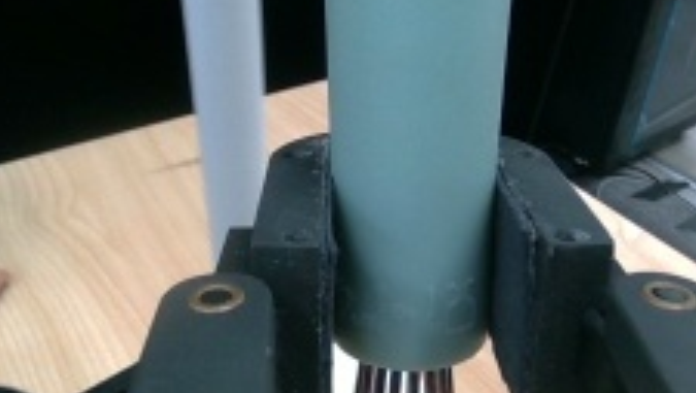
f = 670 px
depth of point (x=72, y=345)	39.7 centimeters.
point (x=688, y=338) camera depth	6.6 centimeters.
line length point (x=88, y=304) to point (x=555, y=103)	138.0 centimeters.
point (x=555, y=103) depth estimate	159.9 centimeters.
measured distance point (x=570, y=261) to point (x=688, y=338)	1.4 centimeters.
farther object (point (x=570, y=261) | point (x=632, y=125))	Point (x=632, y=125).
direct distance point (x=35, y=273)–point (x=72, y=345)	7.3 centimeters.
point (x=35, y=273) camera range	44.3 centimeters.
